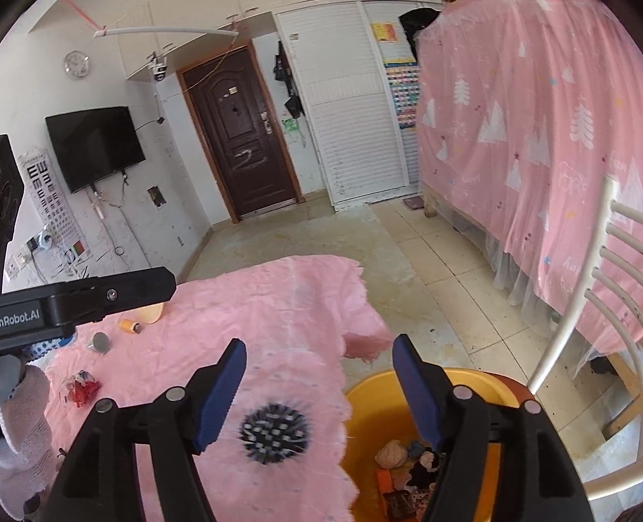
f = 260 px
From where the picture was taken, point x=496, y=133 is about 95 cm away.
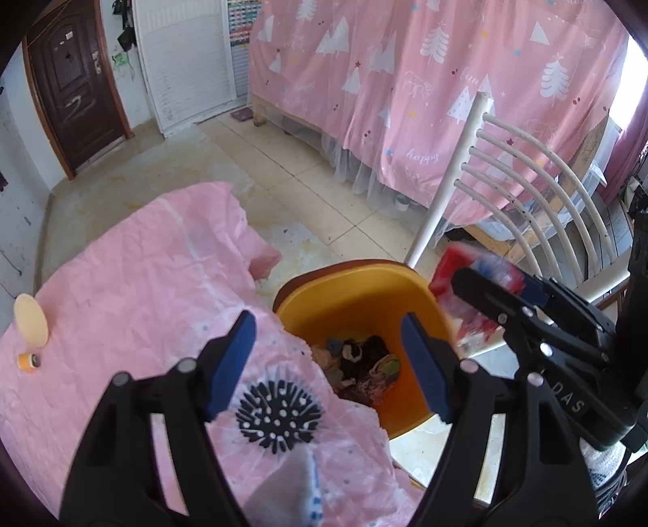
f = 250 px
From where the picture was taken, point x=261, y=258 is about 39 cm away.
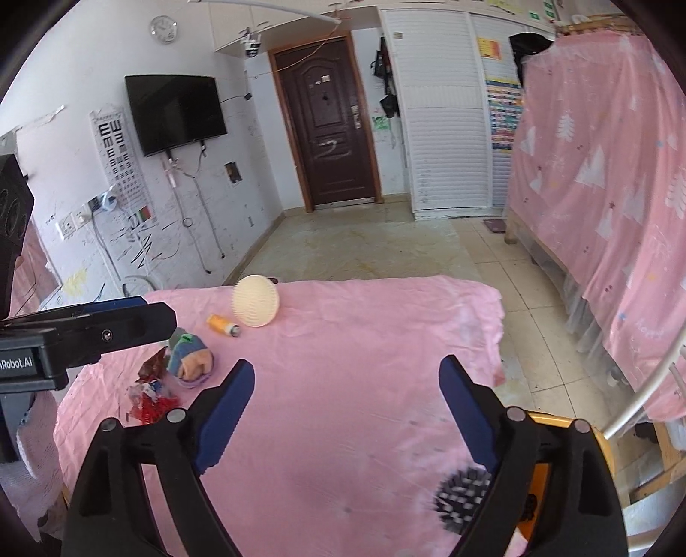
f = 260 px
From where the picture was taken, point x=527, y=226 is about 136 cm away.
